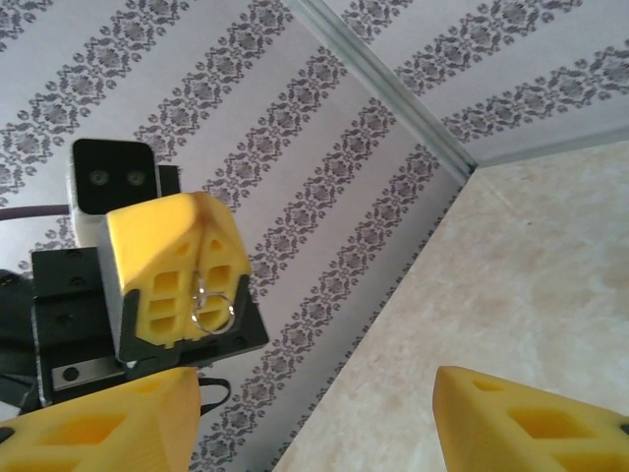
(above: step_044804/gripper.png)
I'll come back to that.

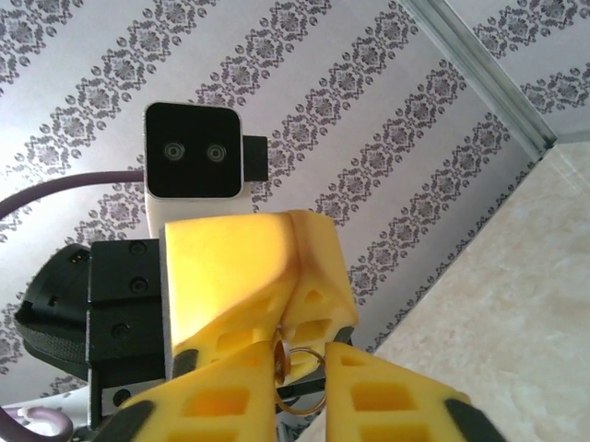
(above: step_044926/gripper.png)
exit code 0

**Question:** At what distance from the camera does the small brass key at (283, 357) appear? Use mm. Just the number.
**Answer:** 99

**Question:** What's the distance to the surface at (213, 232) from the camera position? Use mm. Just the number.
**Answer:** 88

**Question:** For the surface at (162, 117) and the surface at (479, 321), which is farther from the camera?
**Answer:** surface at (479, 321)

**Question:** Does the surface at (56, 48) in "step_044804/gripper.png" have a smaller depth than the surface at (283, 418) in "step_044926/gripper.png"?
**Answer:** yep

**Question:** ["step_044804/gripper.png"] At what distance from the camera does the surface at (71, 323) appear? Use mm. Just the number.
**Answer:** 171

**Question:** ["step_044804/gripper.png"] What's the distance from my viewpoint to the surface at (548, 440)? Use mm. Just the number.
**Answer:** 60

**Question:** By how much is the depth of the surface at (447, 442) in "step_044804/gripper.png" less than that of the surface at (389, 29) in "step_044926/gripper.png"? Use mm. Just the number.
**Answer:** 541

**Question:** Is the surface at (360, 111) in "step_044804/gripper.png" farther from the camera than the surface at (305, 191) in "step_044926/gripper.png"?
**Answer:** yep

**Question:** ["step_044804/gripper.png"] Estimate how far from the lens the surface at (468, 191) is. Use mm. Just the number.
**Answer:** 718

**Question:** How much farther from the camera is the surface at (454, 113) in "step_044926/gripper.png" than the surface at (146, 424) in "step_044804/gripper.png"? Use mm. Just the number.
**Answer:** 599

